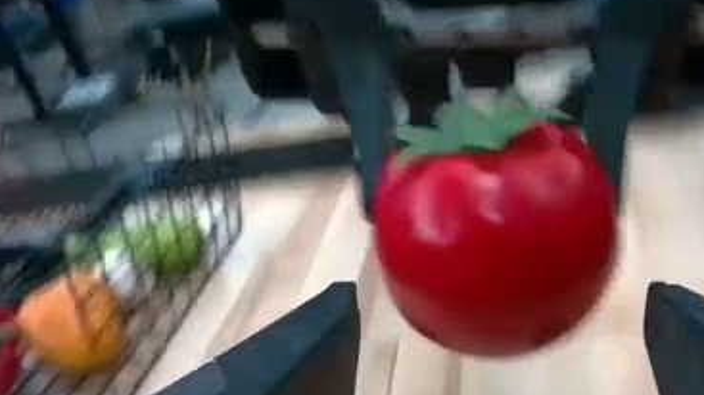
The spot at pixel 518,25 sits 208 mm from the camera.
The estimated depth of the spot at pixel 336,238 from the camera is 562 mm.
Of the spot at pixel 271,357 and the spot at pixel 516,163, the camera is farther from the spot at pixel 516,163.
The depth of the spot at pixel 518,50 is 216 mm.
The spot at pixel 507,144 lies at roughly 151 mm from the camera.
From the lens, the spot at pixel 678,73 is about 215 mm away.
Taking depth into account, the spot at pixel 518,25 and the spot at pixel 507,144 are 76 mm apart.
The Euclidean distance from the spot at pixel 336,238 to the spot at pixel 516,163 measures 423 mm.
